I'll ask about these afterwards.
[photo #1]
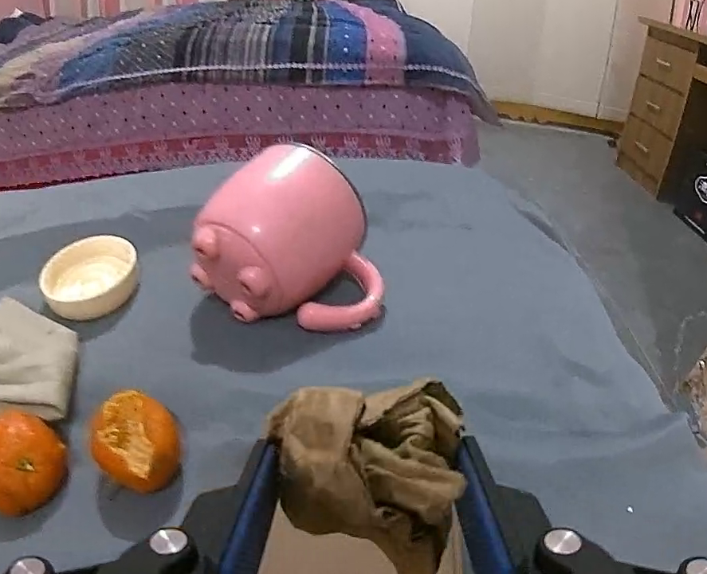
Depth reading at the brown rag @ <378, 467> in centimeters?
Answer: 9.7
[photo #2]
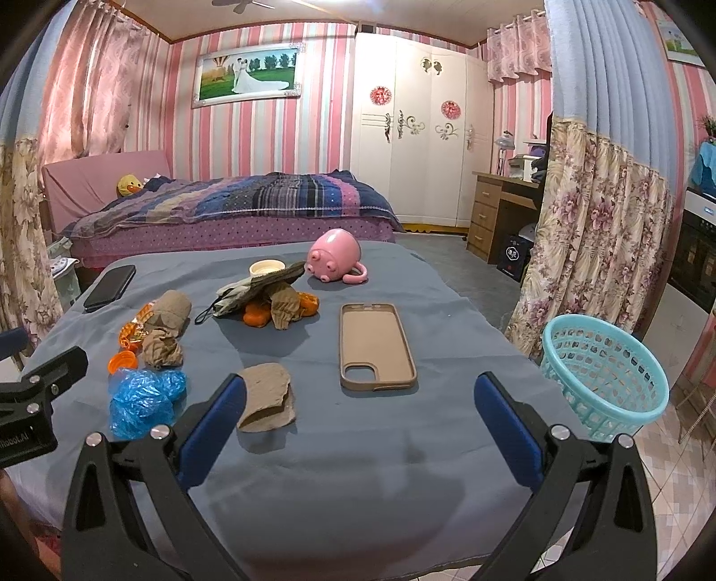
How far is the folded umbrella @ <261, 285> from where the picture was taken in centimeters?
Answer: 30.3
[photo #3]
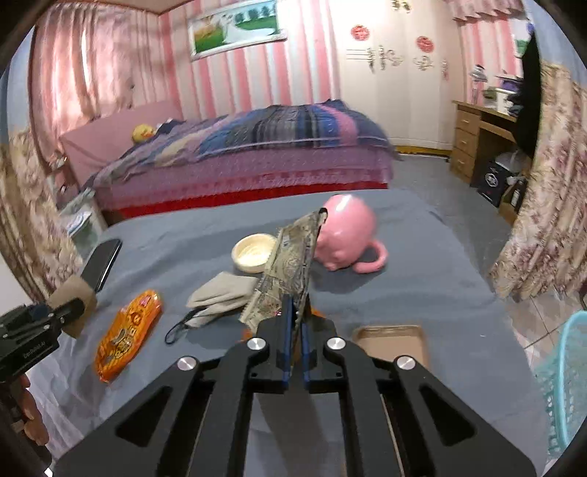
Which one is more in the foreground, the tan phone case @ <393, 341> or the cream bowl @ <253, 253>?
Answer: tan phone case
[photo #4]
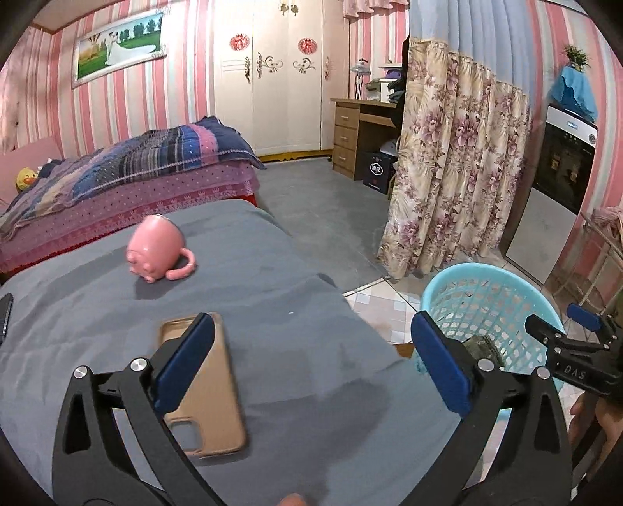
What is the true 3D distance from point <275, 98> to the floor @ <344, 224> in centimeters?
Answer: 170.0
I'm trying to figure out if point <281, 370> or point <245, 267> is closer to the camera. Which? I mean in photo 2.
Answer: point <281, 370>
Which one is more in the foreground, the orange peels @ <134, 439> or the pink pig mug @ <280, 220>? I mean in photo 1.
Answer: orange peels
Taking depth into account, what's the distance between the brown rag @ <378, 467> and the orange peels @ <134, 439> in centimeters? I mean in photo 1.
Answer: 10.6
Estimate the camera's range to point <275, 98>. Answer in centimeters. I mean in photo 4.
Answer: 216.3
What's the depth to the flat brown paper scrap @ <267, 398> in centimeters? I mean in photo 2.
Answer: 19.7
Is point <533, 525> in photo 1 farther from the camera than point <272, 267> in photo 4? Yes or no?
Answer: No.
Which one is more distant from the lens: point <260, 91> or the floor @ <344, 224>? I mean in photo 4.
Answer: point <260, 91>
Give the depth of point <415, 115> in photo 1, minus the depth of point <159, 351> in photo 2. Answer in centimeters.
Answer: 82.7
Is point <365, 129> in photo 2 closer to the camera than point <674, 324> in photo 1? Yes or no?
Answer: No.
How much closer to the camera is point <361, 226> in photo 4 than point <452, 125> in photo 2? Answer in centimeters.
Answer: 93.8
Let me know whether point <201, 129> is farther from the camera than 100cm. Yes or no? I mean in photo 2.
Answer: Yes.
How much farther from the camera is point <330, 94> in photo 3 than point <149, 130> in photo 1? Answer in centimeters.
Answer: 140.1
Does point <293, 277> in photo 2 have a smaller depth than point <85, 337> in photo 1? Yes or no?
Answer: No.
